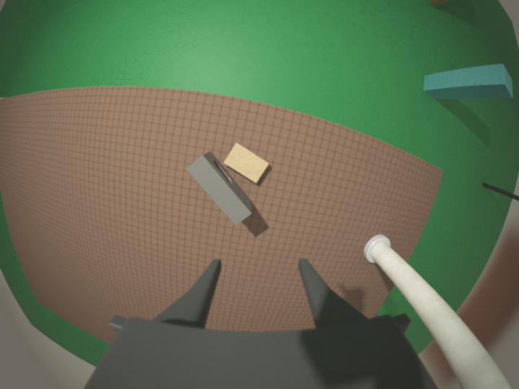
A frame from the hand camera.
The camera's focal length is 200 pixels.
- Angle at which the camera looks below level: 73°
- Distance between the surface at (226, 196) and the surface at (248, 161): 9.6 cm
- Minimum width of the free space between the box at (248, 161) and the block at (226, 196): 0.8 cm
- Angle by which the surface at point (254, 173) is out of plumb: 90°
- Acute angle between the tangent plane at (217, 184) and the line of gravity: 90°
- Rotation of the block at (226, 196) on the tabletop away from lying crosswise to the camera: 53°
